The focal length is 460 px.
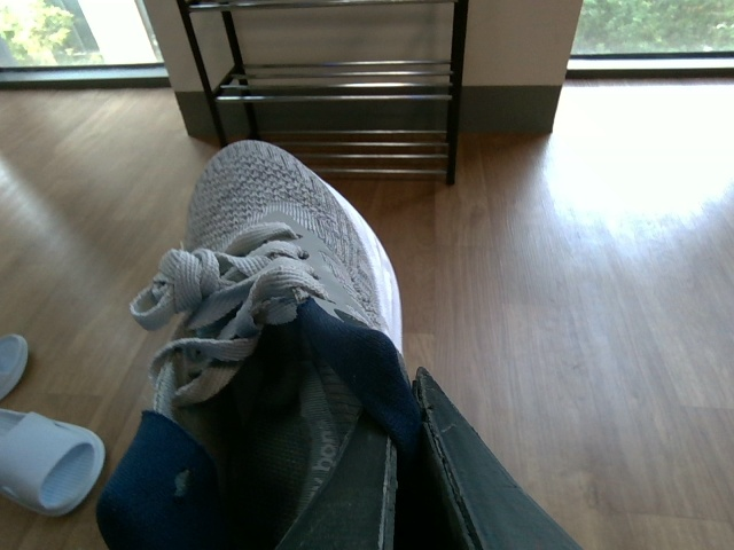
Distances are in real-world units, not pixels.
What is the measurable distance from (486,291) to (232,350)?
0.70 meters

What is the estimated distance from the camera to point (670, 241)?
853 mm

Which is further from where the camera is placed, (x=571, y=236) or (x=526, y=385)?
(x=571, y=236)

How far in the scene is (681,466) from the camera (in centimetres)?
56.2

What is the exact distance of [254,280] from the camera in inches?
4.76

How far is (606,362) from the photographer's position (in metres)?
0.67

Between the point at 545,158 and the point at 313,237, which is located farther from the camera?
the point at 545,158

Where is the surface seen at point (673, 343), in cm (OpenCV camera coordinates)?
(46.8, 9.6, 69.1)

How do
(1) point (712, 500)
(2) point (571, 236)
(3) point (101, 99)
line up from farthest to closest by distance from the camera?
(3) point (101, 99), (2) point (571, 236), (1) point (712, 500)

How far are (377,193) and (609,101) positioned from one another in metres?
0.80

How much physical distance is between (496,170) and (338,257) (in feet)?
3.24

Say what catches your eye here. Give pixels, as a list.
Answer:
- lifted grey knit sneaker (287, 265)

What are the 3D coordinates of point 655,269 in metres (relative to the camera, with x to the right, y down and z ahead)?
(0.510, -0.018, 0.801)

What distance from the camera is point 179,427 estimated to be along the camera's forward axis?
0.397 feet

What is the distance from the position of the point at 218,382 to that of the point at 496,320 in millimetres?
659

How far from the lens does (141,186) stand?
3.540 feet

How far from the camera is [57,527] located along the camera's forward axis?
0.57 m

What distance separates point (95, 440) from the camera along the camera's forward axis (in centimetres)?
61.9
